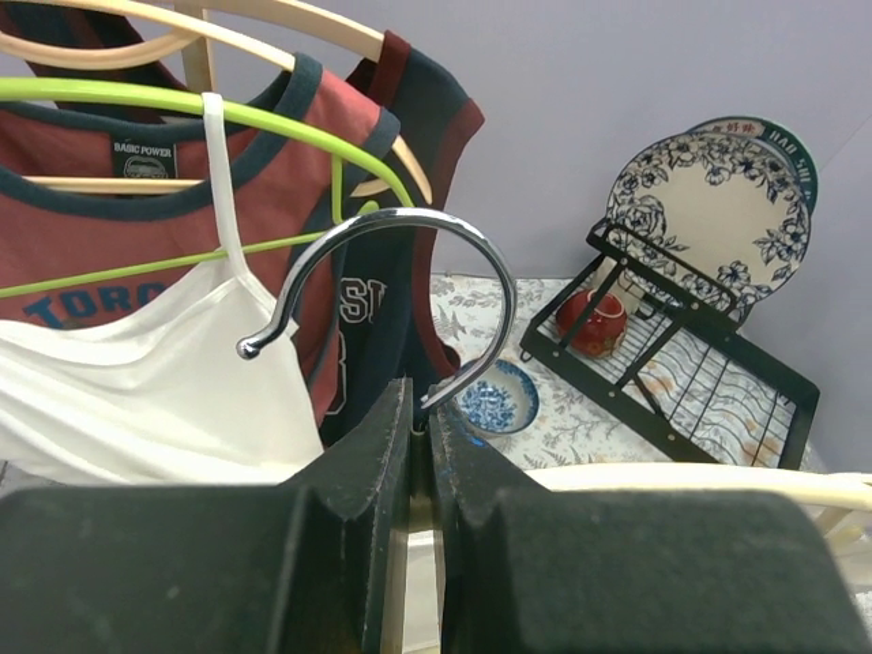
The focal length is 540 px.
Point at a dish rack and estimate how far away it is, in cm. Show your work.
Position in the image: (686, 382)
Opposite edges: (567, 285), (804, 443)
Size in pixels = sqrt((804 - 567)^2 + (443 - 285)^2) = 285 px
Actual size ≈ 41.9 cm
Distance from the camera = focal length * actual size / size in pixels = 540 * 41.9 / 285 = 79.4 cm
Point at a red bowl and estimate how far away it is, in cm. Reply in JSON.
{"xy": [597, 339], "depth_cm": 80.9}
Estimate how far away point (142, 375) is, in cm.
34.4
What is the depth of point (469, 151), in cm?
76.0
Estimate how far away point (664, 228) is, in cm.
64.2
